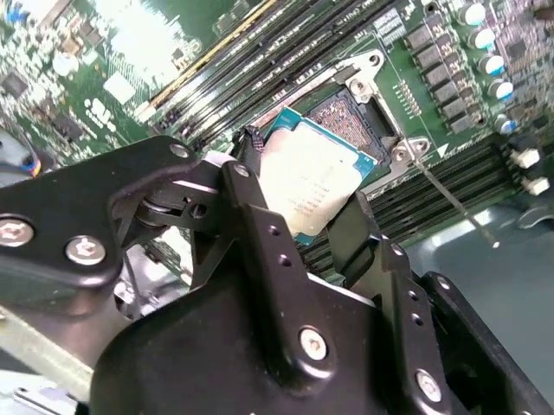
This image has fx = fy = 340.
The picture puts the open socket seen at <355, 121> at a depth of 7.3 inches.
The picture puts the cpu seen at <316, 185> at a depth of 5.9 inches.
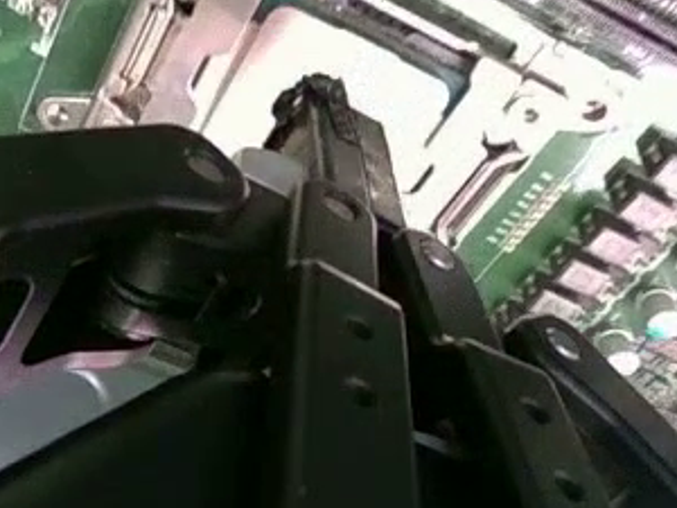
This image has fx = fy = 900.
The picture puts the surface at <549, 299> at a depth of 8.1 inches.
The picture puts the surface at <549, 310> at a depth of 8.2 inches.
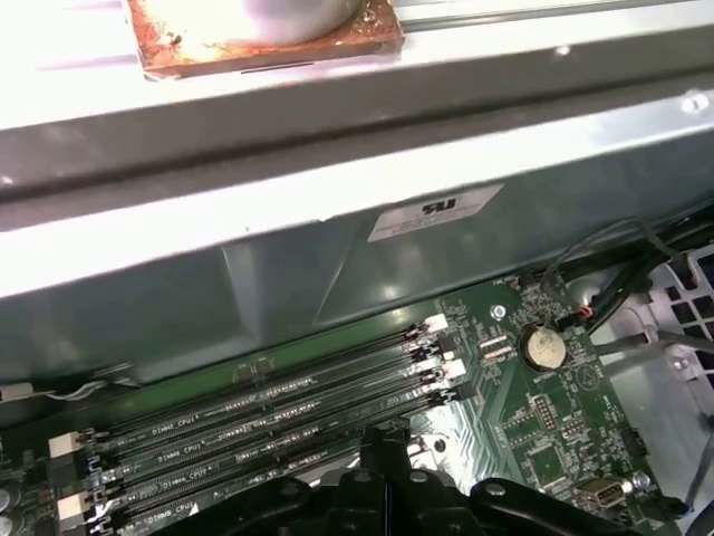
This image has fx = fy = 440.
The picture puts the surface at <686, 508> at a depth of 7.4 inches.
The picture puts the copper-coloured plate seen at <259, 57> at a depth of 10.0 inches.
